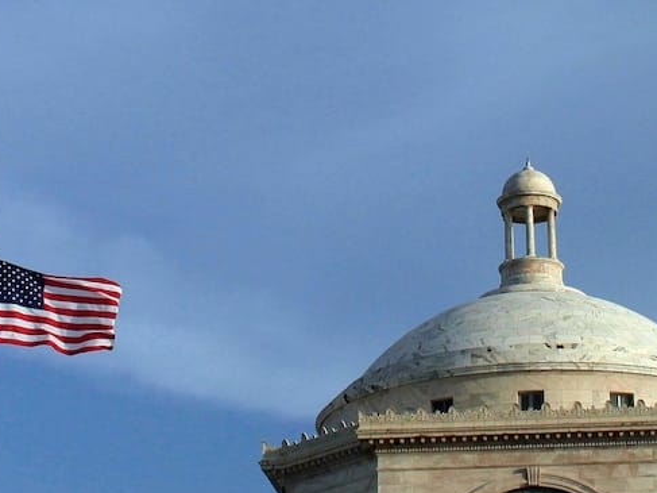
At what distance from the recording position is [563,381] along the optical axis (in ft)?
185

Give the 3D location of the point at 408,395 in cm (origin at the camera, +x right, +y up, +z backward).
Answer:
(263, -488, -5849)

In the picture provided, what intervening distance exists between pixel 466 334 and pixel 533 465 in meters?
7.84

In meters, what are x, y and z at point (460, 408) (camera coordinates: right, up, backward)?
(4.26, -5.21, -57.05)

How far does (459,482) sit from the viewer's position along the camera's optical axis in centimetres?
5266

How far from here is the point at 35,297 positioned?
124ft

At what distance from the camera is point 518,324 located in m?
59.2

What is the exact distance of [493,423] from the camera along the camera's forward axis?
5277 cm

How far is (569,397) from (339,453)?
7569mm

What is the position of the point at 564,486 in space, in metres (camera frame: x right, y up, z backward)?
(6.97, -7.11, -52.17)

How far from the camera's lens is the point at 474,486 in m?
52.5

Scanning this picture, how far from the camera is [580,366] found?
56627 mm

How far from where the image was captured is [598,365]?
56691mm

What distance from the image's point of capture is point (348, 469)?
5490 cm
